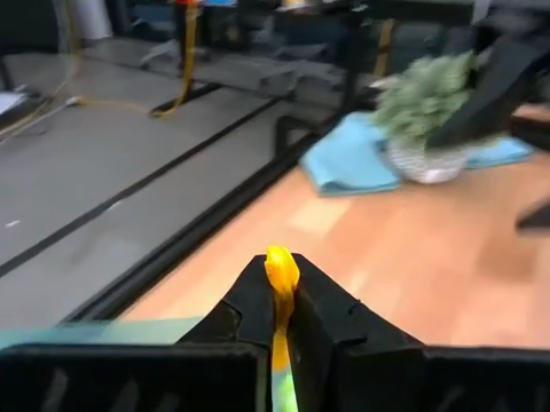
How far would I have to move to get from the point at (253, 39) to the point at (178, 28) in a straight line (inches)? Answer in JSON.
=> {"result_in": 43.4}
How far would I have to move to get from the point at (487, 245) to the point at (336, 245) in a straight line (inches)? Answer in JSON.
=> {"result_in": 6.1}
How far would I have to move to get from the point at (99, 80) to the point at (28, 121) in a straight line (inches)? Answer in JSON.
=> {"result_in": 37.1}
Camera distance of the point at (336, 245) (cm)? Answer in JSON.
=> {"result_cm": 39.7}
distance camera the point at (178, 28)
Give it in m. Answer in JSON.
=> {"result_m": 2.647}
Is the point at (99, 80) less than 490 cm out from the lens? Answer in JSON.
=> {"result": true}
